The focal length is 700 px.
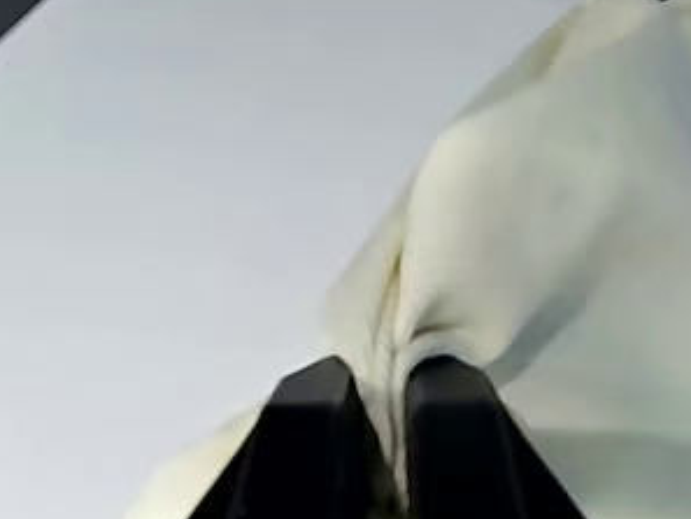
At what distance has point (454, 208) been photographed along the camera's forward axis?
110 mm

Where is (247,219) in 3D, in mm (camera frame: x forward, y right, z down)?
(343, -45, -17)

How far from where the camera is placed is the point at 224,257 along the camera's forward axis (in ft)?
1.075

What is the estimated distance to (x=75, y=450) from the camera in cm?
26.8

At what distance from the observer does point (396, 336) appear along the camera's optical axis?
93mm

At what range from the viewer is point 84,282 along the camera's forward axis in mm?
336

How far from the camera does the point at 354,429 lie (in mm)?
76

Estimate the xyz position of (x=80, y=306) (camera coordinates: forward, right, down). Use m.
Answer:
(0.325, -0.114, 0.022)

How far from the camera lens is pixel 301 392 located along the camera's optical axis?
8.1 cm

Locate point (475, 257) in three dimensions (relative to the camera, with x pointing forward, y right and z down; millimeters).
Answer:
(106, 20, 0)

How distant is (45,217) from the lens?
378 millimetres

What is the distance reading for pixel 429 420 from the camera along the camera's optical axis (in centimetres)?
7.3
